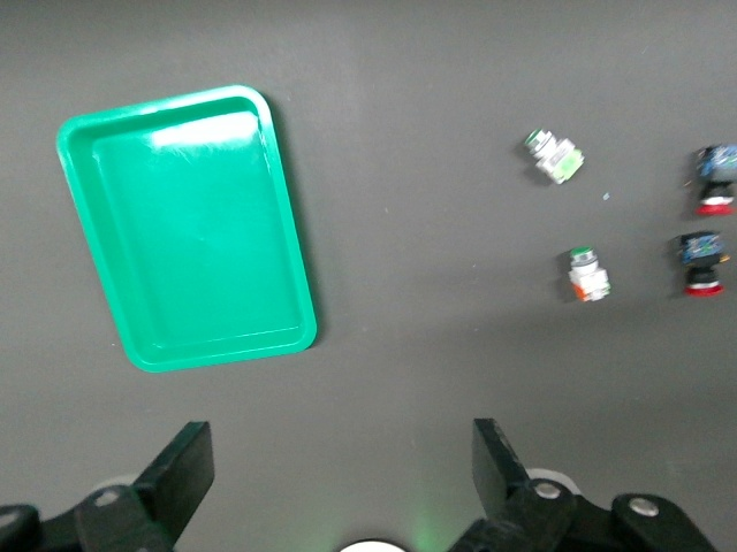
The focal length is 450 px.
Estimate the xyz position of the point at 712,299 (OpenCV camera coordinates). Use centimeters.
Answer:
(43.7, 2.4, 56.8)

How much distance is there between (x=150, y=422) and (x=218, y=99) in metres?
0.47

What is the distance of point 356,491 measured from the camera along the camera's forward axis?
26.33 inches

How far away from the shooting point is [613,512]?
100mm

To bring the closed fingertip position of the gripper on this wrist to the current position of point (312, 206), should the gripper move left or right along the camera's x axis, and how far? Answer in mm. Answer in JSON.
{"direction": "left", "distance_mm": 64}

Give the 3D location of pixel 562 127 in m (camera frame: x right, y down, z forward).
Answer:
(0.225, -0.182, 0.524)

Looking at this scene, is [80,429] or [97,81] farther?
[80,429]

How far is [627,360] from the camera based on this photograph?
595 mm

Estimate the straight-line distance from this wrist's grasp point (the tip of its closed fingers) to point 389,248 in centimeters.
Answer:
42.1

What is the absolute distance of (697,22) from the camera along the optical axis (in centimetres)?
48.9

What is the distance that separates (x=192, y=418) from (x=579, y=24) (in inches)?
28.00

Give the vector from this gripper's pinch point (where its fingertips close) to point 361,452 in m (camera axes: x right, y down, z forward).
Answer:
(-0.006, 0.189, 0.486)

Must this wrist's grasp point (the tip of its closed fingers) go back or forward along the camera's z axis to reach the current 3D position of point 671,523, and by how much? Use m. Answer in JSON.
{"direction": "back", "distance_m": 0.073}

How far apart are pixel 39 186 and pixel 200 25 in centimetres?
29.5

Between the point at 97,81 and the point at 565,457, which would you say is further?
the point at 565,457

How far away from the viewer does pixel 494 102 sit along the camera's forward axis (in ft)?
1.71

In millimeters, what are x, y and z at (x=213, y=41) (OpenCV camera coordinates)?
(-185, -279, 516)

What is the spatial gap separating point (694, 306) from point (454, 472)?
395mm

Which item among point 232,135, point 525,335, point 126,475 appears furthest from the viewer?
point 126,475

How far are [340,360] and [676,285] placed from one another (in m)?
0.45

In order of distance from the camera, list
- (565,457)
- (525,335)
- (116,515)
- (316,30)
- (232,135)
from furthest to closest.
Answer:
(565,457)
(525,335)
(232,135)
(316,30)
(116,515)

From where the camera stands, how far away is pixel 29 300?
2.008ft

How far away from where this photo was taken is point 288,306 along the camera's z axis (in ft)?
1.95

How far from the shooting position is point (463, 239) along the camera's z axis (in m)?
0.56

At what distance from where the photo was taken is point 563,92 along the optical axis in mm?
513

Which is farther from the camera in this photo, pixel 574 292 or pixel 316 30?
pixel 574 292

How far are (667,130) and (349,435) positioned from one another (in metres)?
0.56
